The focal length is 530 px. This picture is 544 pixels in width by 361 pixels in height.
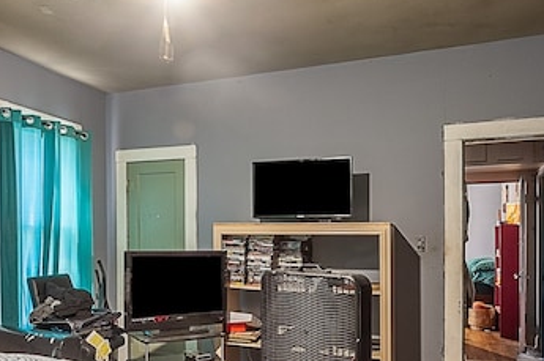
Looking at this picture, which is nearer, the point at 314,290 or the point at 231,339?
the point at 314,290

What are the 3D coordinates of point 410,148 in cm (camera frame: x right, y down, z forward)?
(97, -21, 404)

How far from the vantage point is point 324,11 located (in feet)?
10.7

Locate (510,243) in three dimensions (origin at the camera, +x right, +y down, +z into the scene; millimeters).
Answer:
(3121, 873, 7560)

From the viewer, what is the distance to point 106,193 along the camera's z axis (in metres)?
4.70

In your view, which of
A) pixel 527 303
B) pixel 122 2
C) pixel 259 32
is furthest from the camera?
pixel 527 303

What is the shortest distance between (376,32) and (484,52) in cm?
85

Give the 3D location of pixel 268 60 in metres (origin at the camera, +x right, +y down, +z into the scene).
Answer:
(-0.04, -0.87, 4.08)

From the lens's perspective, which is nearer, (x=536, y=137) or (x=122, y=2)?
(x=122, y=2)

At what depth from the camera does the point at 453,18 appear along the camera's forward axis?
3459 mm

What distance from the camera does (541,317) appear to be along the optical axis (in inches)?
236

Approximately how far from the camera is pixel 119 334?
3.54 meters

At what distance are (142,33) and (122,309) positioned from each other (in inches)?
94.7

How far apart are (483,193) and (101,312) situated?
8.07 meters

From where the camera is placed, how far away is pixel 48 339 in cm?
292

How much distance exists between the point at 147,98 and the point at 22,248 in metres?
1.79

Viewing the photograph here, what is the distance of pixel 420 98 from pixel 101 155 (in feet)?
8.74

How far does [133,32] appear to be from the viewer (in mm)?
3372

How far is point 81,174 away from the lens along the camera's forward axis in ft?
14.0

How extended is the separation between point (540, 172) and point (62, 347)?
5605 mm

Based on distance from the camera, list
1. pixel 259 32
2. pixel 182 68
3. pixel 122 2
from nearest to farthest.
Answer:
1. pixel 122 2
2. pixel 259 32
3. pixel 182 68

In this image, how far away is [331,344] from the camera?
2997mm

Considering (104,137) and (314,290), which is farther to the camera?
(104,137)
